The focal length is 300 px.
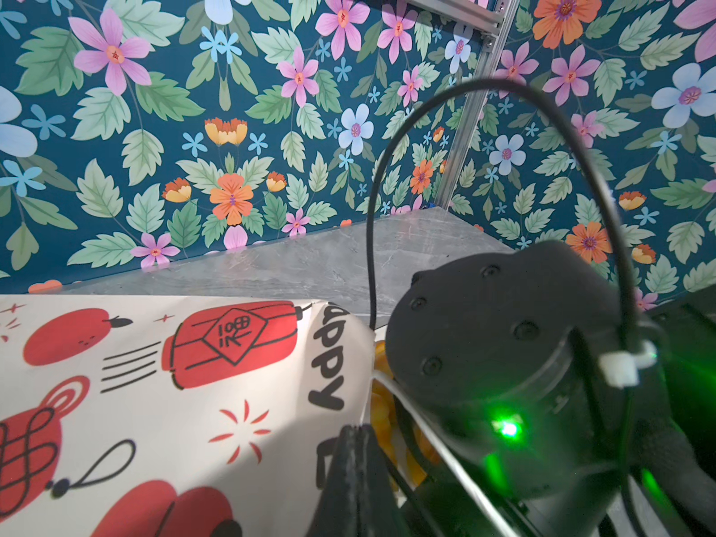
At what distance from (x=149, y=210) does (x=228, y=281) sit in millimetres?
145

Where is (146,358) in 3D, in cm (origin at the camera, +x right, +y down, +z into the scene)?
(-10.8, 4.3, 15.3)

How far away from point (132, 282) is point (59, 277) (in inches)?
3.50

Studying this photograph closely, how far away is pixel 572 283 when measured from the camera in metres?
0.082

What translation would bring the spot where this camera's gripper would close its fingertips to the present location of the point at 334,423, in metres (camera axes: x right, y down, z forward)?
(-0.009, 0.003, 0.021)

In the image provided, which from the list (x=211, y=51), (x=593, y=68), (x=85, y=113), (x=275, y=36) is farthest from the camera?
(x=593, y=68)

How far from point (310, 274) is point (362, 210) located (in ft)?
0.881

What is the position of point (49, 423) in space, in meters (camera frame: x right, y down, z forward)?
(-0.138, 0.065, 0.133)

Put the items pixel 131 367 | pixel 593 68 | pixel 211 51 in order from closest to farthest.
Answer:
pixel 131 367 → pixel 211 51 → pixel 593 68

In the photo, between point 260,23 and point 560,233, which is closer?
point 260,23

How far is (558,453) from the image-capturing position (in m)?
0.081

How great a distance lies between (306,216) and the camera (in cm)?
61.4

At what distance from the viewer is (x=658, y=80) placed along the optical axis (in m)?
0.512

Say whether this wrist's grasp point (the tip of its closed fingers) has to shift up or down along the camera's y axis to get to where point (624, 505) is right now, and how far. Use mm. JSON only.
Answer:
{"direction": "down", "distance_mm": 28}

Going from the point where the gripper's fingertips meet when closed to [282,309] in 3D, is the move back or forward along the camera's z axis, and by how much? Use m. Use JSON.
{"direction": "forward", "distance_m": 0.070}

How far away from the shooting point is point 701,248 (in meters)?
0.522

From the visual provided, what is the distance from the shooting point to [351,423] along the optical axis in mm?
110

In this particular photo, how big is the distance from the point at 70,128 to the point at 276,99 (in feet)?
0.847

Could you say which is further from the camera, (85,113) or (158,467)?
(85,113)

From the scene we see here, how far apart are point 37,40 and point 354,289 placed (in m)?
0.440

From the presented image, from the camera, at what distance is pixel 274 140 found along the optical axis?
0.503 metres

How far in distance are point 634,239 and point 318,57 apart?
673mm

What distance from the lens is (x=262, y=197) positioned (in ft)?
1.757

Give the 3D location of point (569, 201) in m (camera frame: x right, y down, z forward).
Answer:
(0.463, -0.137, 0.653)

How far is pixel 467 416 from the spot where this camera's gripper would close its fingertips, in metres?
0.037

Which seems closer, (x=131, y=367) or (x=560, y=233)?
(x=131, y=367)

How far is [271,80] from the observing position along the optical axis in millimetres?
456
